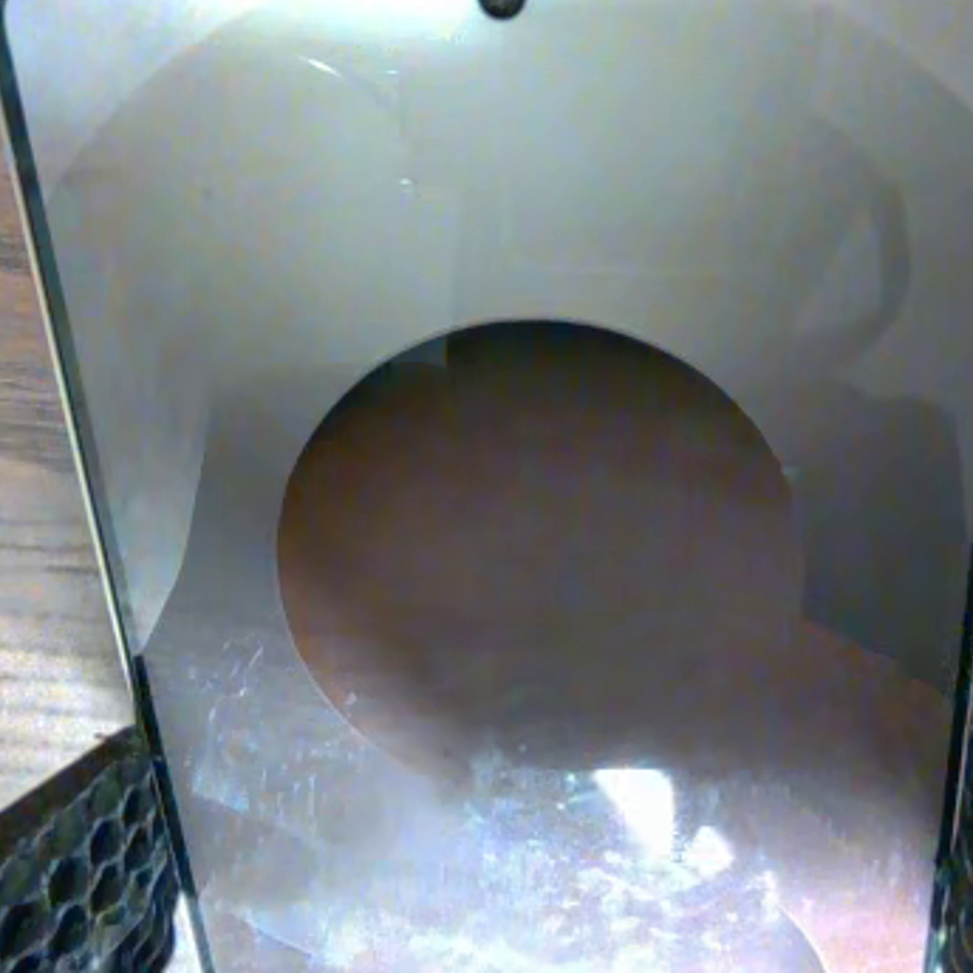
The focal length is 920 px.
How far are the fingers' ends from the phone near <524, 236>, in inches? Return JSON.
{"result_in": 2}

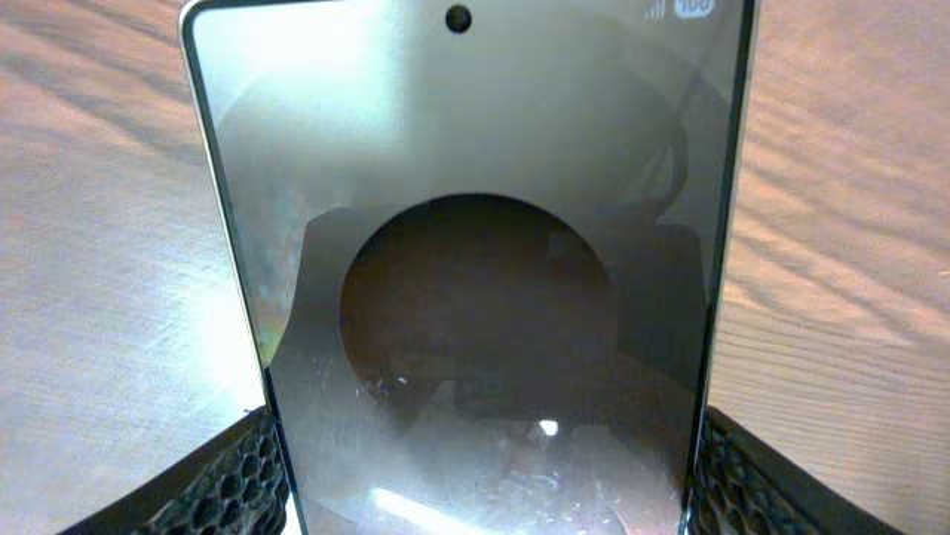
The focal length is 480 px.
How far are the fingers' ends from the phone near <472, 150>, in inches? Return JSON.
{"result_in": 2}

